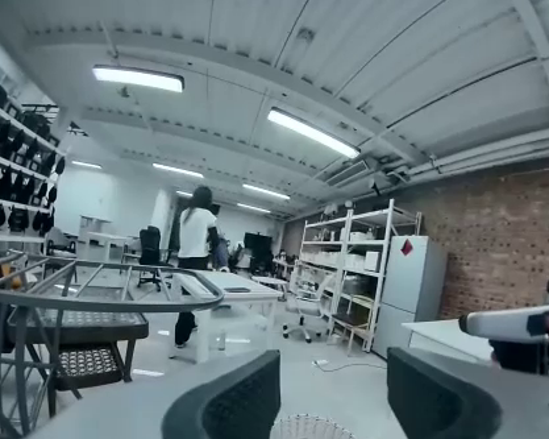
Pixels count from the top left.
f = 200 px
Question: Tell me which of the surface at (188, 256) and the surface at (238, 150) is more distant from the lens.
Answer: The more distant is the surface at (238, 150).

Question: Need depth of the surface at (424, 302) from the camera.
Answer: I'd estimate 1.59 meters.

Question: Find the depth of the surface at (235, 100).
Answer: Close to 2.73 meters.

Question: Give me the range from the camera to the surface at (167, 307).
Answer: Estimated at 0.41 meters.

Question: Please tell me the depth of the surface at (246, 114) as seen from the camera.
Answer: The camera is 2.99 meters from the surface at (246, 114).

